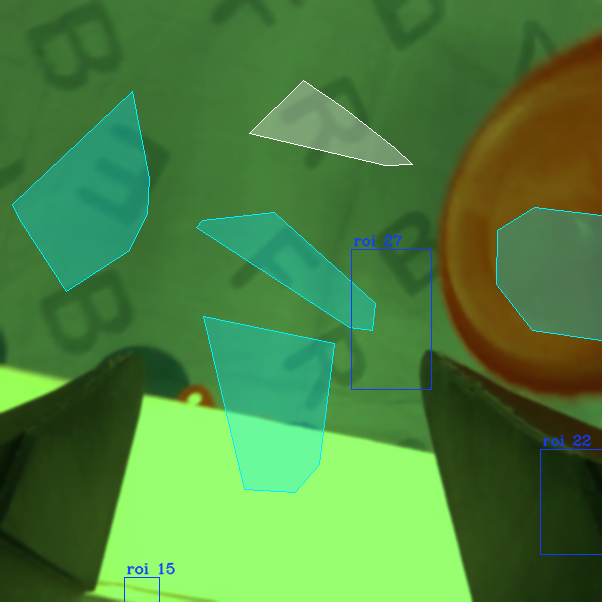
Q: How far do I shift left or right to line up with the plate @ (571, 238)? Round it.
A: Right: 15 cm.
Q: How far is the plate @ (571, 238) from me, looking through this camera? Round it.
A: 25 cm.
